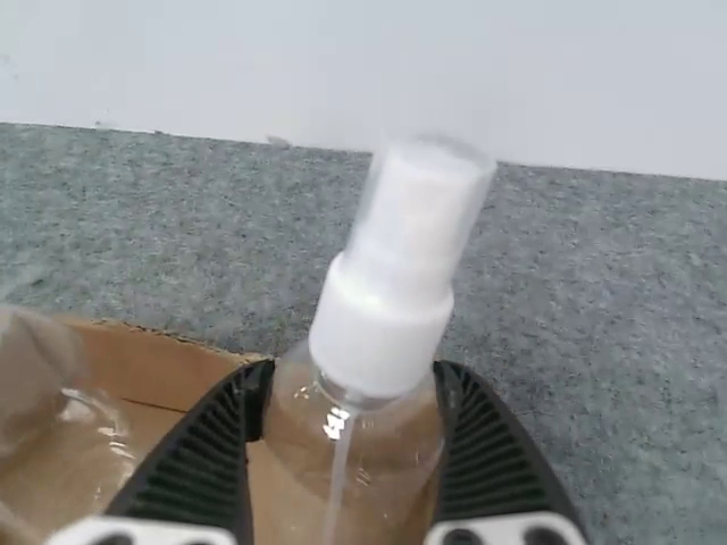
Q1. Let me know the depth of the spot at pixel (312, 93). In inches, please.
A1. 11.7

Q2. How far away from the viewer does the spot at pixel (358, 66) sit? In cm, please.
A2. 28.1

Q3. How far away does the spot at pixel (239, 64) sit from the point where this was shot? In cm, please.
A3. 28.6

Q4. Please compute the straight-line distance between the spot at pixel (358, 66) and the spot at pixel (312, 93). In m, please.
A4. 0.031

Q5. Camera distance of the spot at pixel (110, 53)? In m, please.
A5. 0.284

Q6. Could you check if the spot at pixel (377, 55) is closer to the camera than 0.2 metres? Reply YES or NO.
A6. NO

